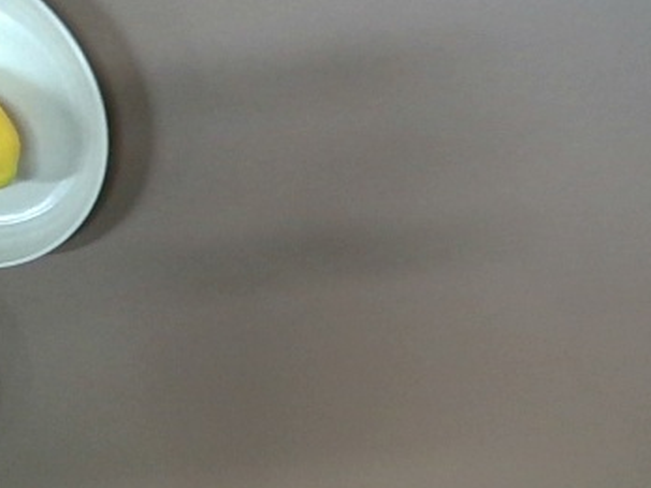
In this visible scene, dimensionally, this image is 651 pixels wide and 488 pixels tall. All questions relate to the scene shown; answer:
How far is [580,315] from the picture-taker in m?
0.480

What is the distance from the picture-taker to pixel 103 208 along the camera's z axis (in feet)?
1.665

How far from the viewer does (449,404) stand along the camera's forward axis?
52.3 centimetres

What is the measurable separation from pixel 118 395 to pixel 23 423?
3.34 inches

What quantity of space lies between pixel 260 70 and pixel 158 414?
0.899 ft

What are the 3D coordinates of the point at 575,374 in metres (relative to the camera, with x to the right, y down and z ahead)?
(0.179, 0.094, 0.498)

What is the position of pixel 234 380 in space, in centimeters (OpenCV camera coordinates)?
(-6.5, 10.0, 54.4)

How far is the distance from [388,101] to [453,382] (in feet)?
0.679

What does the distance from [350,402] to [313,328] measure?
6.7cm

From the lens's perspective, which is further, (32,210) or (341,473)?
(341,473)

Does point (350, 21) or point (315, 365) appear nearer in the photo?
point (350, 21)

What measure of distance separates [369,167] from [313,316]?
0.117 m

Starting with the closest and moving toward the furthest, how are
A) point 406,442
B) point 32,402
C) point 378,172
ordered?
point 378,172
point 406,442
point 32,402

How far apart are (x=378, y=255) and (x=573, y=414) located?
0.188m

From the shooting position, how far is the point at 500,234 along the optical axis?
0.468m

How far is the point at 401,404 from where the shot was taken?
530mm

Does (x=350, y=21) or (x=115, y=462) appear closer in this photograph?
(x=350, y=21)

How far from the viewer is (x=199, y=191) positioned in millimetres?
491

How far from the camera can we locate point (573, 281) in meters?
0.472

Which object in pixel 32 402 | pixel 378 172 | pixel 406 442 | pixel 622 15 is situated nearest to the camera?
pixel 622 15

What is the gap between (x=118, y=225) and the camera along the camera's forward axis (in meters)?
0.511

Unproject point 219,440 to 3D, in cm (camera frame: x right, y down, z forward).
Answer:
(-7.9, 15.0, 56.7)

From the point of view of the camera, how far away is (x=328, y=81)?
449mm
